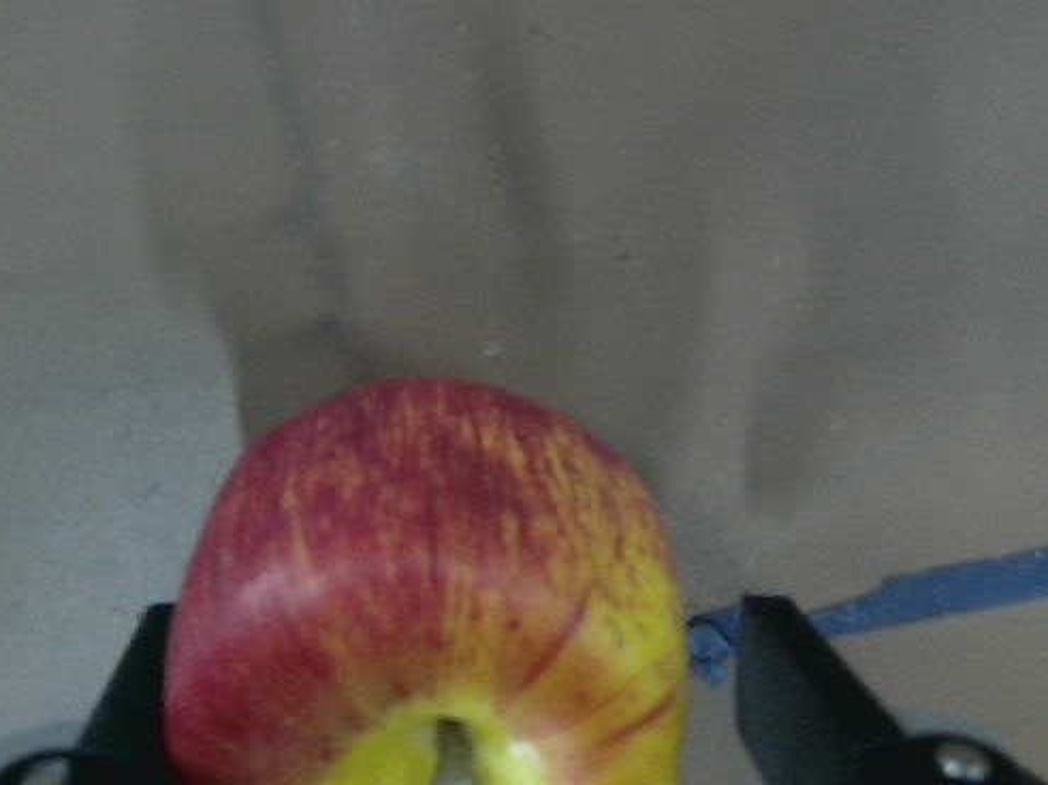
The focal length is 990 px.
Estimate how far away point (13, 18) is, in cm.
14.9
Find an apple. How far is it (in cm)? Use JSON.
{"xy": [432, 566], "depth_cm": 10.8}
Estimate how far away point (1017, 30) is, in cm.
14.4
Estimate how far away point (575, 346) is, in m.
0.160
